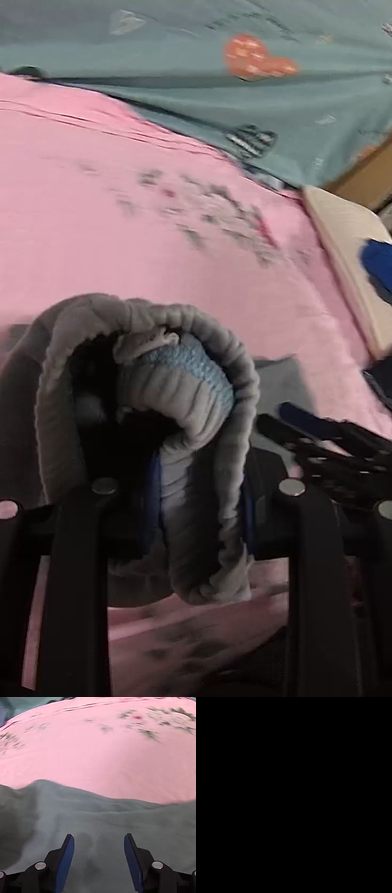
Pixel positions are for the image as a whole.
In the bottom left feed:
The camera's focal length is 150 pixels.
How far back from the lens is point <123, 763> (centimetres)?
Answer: Close to 26.7cm.
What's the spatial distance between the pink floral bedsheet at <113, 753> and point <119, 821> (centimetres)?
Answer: I'd say 15.1cm.
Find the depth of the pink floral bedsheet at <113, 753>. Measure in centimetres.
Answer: It's 28.9cm away.
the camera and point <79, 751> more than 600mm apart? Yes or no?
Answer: No
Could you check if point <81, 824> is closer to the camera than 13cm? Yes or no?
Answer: No
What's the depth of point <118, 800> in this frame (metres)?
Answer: That's 0.222m.
